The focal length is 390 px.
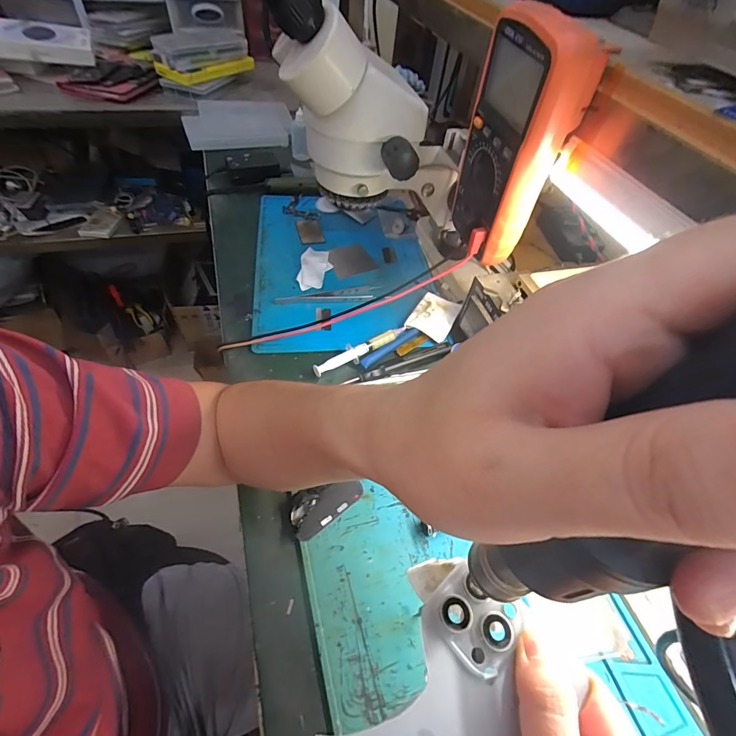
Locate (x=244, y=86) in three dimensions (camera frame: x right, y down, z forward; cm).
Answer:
(-28.2, -64.3, 88.0)

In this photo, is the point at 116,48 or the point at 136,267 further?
the point at 136,267

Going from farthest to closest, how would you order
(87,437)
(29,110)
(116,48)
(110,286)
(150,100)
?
(110,286)
(116,48)
(150,100)
(29,110)
(87,437)

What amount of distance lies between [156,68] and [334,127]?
0.70 m

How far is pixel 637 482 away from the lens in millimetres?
64

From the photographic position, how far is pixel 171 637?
43.1 cm

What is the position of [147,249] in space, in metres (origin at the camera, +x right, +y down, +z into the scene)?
(-0.764, -0.412, 1.338)

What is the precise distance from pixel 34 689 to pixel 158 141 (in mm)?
1256

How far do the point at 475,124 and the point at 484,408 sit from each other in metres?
0.33

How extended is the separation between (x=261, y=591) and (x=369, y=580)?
87 millimetres

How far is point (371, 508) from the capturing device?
354 mm

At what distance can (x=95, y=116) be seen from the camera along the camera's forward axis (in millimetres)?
734

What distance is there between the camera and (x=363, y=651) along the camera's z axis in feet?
0.94

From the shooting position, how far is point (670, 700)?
28.4cm

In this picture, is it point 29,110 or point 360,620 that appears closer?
point 360,620

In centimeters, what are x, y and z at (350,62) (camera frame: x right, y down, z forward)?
(-1.5, -26.6, 33.5)

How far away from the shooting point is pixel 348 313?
436 mm

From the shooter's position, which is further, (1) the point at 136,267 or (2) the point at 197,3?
(1) the point at 136,267

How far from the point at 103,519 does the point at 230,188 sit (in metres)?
0.56

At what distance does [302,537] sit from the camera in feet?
1.08

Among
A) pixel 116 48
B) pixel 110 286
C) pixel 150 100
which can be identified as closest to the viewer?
pixel 150 100

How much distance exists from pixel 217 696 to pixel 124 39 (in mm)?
1234

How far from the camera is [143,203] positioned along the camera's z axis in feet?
3.08
